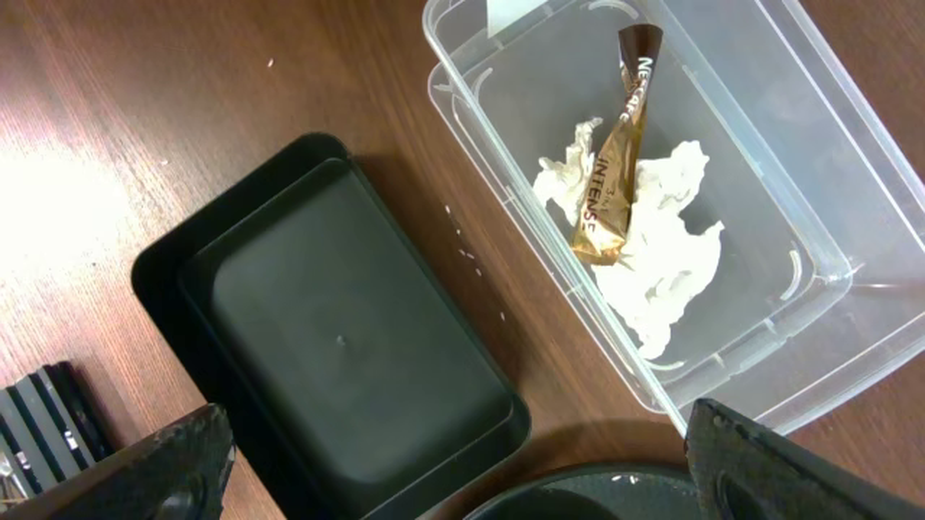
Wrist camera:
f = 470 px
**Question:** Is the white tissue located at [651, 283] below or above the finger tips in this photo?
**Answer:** The white tissue located at [651, 283] appears above the finger tips in the photo.

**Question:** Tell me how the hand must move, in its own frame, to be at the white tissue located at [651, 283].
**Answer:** Shift 13.6 cm right, 9.3 cm down and 22.8 cm forward.

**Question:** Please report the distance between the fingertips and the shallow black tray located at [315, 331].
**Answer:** I'd put it at 29.9 cm.

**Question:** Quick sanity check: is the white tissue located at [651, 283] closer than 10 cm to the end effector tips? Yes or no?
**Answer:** No

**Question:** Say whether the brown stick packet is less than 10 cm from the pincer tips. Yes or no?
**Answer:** No

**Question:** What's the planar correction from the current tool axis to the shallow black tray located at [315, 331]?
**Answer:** Move 11.7 cm left and 14.1 cm down.

